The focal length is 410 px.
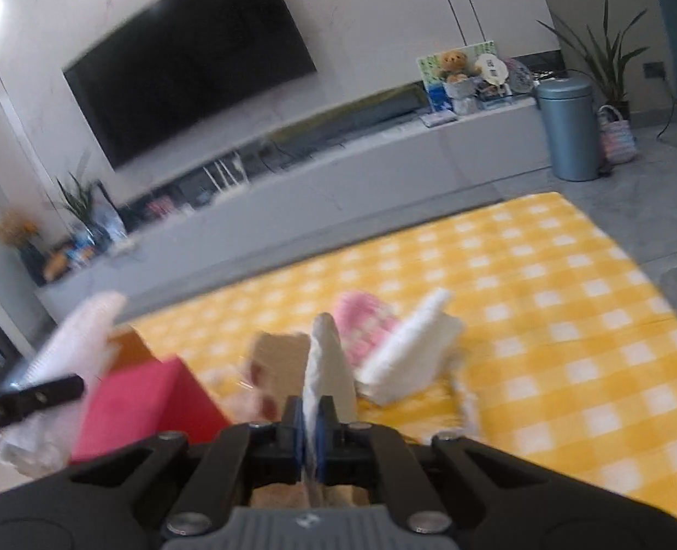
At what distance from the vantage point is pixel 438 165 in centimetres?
174.9

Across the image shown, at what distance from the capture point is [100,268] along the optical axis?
2.15m

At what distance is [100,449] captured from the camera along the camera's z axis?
0.934 ft

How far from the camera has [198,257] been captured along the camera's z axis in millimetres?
2074

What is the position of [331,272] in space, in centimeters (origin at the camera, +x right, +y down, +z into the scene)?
(-1.2, -0.5, 66.4)

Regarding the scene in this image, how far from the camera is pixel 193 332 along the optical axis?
26.32 inches

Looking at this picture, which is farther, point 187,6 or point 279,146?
point 279,146

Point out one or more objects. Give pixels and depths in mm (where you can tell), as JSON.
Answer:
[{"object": "pale pink fluffy slipper", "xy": [329, 372]}, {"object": "white folded cloth", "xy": [414, 350], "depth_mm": 354}]

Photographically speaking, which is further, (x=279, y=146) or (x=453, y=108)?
(x=279, y=146)

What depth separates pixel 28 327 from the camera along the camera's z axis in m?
2.31

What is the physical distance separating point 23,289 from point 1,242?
0.44m

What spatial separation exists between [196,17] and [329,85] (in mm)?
732

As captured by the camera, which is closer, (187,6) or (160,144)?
(187,6)

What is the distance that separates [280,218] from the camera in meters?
1.94

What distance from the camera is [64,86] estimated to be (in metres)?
1.80

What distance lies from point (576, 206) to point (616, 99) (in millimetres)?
762

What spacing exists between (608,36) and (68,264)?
340.2cm

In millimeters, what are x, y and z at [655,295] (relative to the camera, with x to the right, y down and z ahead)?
(351, 14, 351)
